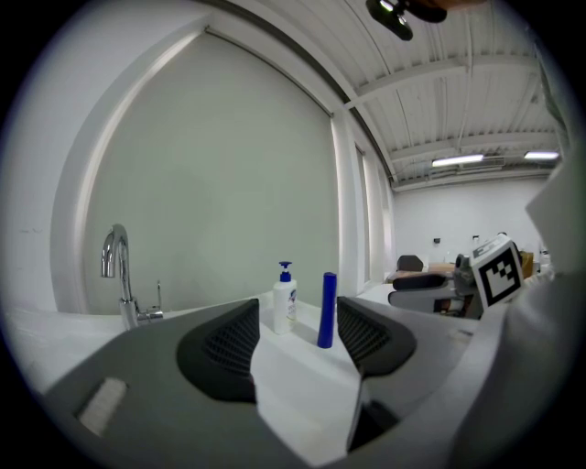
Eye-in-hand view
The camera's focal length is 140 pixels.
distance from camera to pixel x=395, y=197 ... 125 in.
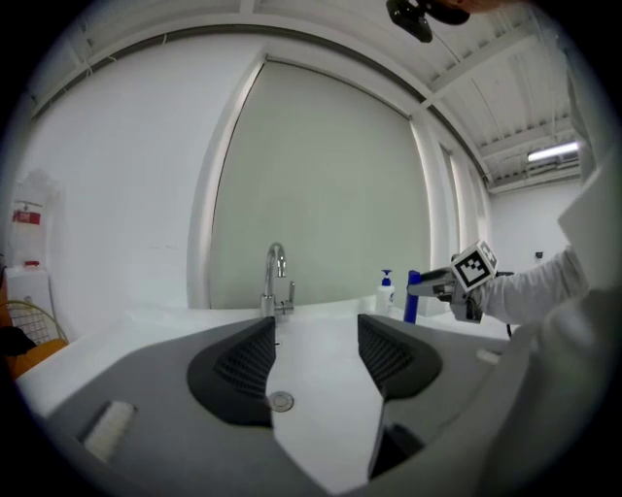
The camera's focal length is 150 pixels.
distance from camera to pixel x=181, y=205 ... 14 in.
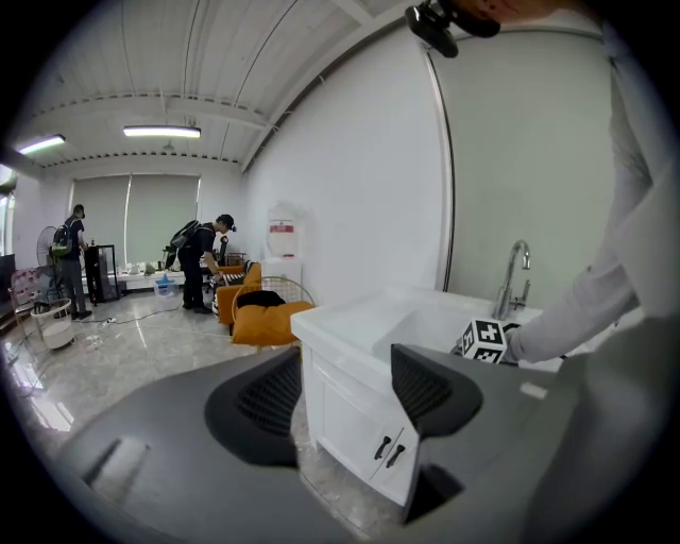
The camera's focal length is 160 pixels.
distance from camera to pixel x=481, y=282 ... 23 in.
